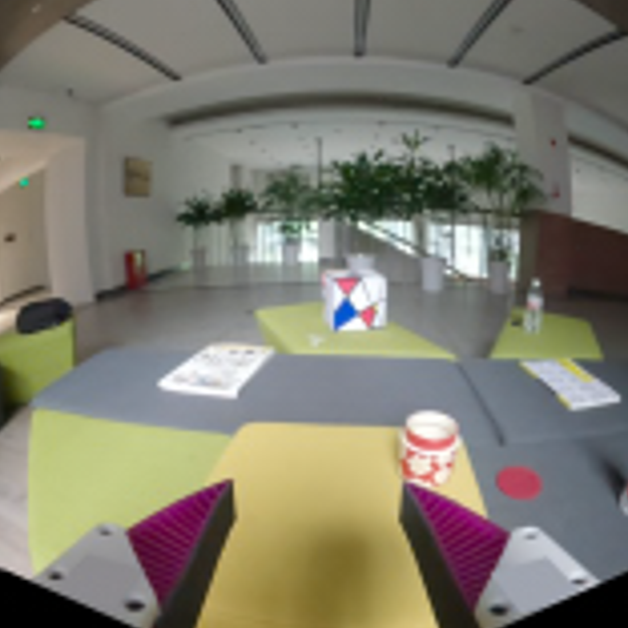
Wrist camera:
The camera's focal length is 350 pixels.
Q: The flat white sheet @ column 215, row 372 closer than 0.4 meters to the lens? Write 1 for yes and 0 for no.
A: 0
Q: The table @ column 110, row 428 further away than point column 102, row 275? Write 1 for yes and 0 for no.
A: 0
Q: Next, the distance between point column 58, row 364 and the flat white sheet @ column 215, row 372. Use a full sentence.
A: The vector from point column 58, row 364 to the flat white sheet @ column 215, row 372 has a length of 1.29 meters.
